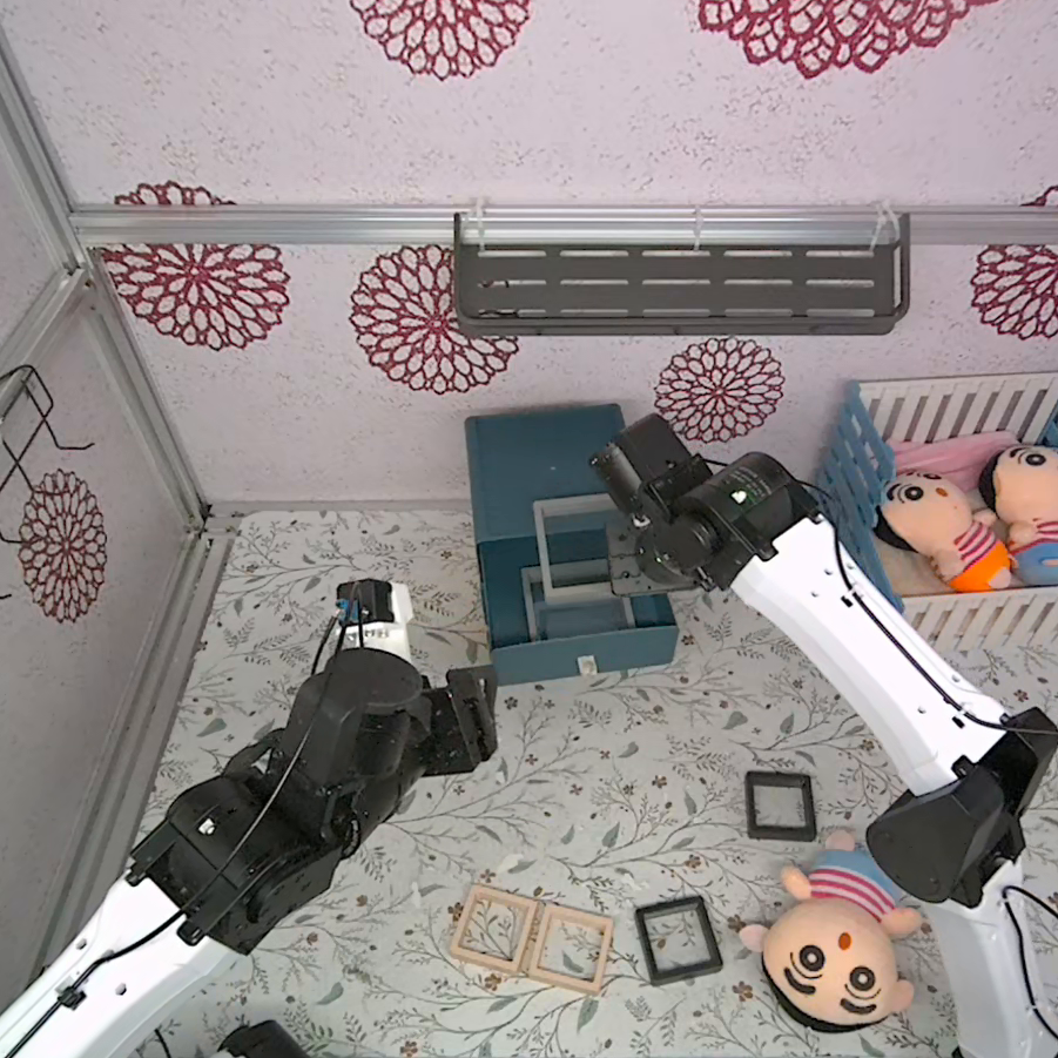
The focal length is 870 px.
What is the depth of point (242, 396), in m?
1.14
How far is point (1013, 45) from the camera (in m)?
0.83
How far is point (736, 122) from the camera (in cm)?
89.0
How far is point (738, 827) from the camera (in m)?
0.93
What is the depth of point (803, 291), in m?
0.96
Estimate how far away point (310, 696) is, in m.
0.47
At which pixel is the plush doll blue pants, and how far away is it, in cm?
(1036, 490), 103.9 cm
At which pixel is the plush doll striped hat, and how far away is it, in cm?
(826, 954), 76.4 cm
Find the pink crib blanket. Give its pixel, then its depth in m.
(969, 456), 1.140 m
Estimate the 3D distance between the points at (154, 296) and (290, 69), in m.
0.33
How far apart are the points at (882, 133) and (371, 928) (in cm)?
95.9
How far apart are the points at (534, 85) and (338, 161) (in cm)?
22.0
